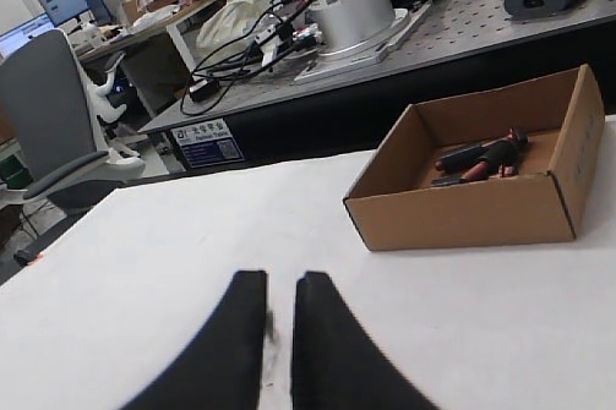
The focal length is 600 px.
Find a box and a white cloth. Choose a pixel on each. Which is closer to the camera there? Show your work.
Box: at (533, 207), depth ~ 37.0 cm
White cloth: at (535, 342), depth ~ 31.8 cm
Depths: 31.8 < 37.0
Closer to the camera: white cloth
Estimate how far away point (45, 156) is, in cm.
150.4
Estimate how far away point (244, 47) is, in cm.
93.0
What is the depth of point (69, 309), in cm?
63.1
